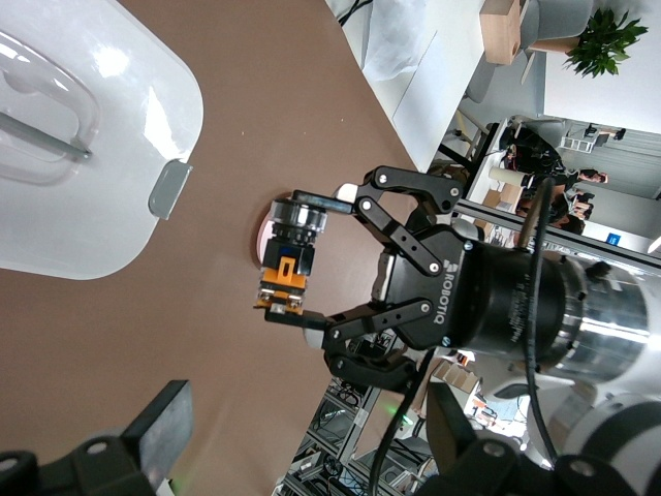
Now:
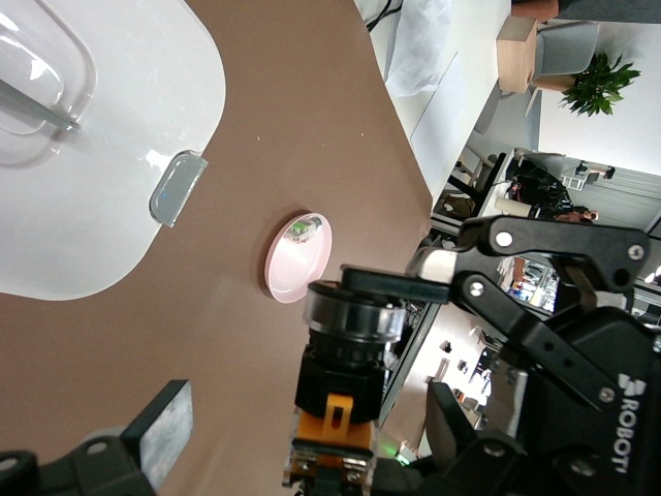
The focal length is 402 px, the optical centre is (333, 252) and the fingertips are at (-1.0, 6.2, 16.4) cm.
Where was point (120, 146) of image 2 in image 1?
[123, 162]
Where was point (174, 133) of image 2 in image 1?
[163, 147]
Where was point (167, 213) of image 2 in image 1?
[163, 209]
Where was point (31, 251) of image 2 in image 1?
[62, 244]
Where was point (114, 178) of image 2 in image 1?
[119, 186]
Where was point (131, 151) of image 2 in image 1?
[131, 164]
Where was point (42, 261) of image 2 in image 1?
[70, 252]
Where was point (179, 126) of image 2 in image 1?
[167, 141]
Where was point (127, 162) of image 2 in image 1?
[129, 173]
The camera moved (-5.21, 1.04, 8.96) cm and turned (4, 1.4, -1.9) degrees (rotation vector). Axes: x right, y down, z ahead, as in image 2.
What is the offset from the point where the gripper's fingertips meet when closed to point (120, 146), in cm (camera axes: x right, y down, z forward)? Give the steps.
Match in image 1: (123, 162)
Lens distortion: small
With the camera's turn undone = (123, 162) rotated by (-4, -1.4, 1.9) degrees = (116, 183)
Disparity in y = 183 - 146 = 37 px
Pixels from centre = 183 - 252 = -69 px
Depth = (focal length × move down - pixels from centre × move ahead) / disparity = (402 × 1.04 - (-69) × 8.96) / 37 = (418.08 - (-618.24)) / 37 = 1036.32 / 37 = 28.0 cm
Right of the camera ≈ -15.0 cm
Down from the camera ≈ -7.5 cm
From the fingertips = (right, down, depth) - fingertips = (-15.0, -7.5, 28.0) - (-1.0, 6.2, 16.4) = (-14.0, -13.7, 11.6) cm
Between the fingers? no
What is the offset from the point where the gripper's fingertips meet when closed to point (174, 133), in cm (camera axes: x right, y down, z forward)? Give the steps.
Match in image 1: (163, 147)
Lens distortion: small
With the camera's turn undone = (163, 147) rotated by (-4, -1.4, 1.9) degrees = (157, 170)
Disparity in y = 170 - 133 = 37 px
Pixels from centre = 170 - 252 = -82 px
Depth = (focal length × move down - pixels from centre × move ahead) / disparity = (402 × 1.04 - (-82) × 8.96) / 37 = (418.08 - (-734.72)) / 37 = 1152.8 / 37 = 31.2 cm
Right of the camera ≈ -12.5 cm
Down from the camera ≈ -9.3 cm
From the fingertips = (right, down, depth) - fingertips = (-12.5, -9.3, 31.2) - (-1.0, 6.2, 16.4) = (-11.5, -15.5, 14.8) cm
Between the fingers? no
